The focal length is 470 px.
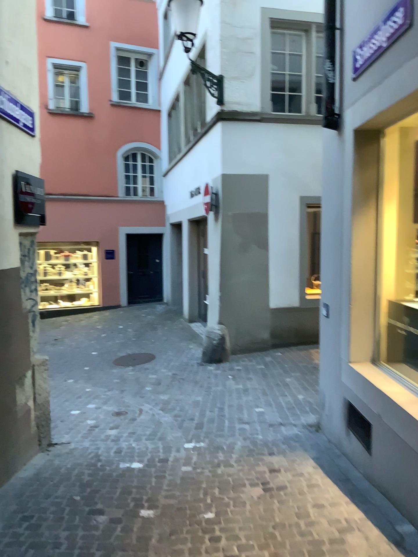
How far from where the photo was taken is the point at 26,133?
11.9 feet

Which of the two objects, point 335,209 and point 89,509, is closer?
point 89,509

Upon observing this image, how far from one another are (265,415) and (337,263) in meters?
1.85

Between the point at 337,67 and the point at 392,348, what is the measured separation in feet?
7.17

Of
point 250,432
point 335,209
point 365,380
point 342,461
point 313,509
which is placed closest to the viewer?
point 313,509

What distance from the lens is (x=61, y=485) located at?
312cm

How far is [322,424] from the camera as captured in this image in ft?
13.5

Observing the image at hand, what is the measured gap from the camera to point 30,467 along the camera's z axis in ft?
11.3

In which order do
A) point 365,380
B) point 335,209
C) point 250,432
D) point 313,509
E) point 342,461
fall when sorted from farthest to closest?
1. point 250,432
2. point 335,209
3. point 342,461
4. point 365,380
5. point 313,509

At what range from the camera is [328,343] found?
12.9ft

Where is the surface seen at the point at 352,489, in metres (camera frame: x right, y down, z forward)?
(0.91, 1.36, 2.92)

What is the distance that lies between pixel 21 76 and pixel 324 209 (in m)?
2.58

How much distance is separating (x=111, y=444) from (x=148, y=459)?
1.69 feet

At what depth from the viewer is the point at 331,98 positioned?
144 inches

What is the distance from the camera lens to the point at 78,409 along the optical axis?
4953 mm

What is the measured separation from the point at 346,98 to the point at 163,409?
349cm

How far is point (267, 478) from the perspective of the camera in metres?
3.19

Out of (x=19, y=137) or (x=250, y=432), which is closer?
(x=19, y=137)

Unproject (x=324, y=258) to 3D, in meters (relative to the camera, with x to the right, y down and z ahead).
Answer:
(0.99, -0.11, 3.97)

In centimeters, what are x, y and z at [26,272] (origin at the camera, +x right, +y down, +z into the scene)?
(-150, 0, 384)

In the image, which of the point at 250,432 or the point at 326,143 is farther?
the point at 250,432

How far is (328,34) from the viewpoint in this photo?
3.63 m

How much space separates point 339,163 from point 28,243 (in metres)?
2.58
